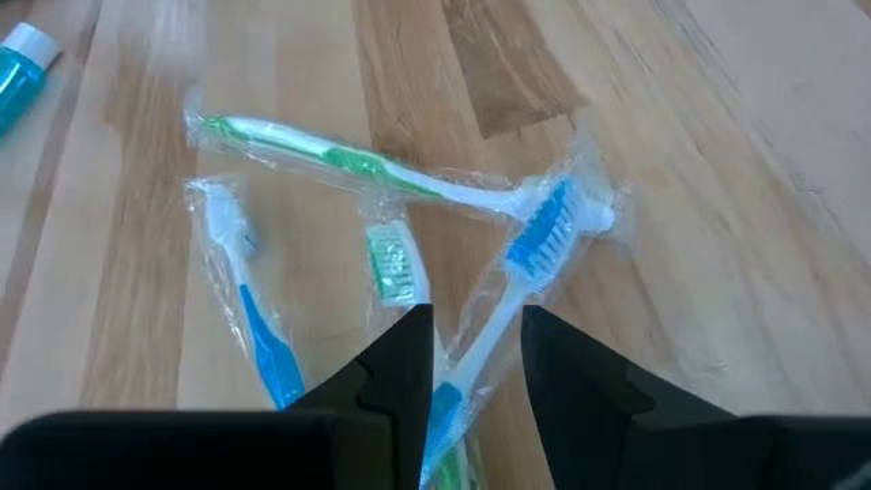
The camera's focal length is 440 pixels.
(1) Right or left: which way to slide the gripper toward the toothbrush located at [232, 233]?
[a] right
[b] left
Solution: [b]
(2) After a 0.2 m push forward along its pointing axis, is the end effector still shy of the toothbrush located at [232, 233]?
[a] No
[b] Yes
Solution: [a]
